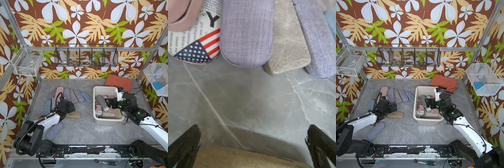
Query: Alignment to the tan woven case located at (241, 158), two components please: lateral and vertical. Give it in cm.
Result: 1.2 centimeters left / 3.9 centimeters down
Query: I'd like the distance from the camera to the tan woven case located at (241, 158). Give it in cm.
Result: 11.3 centimeters
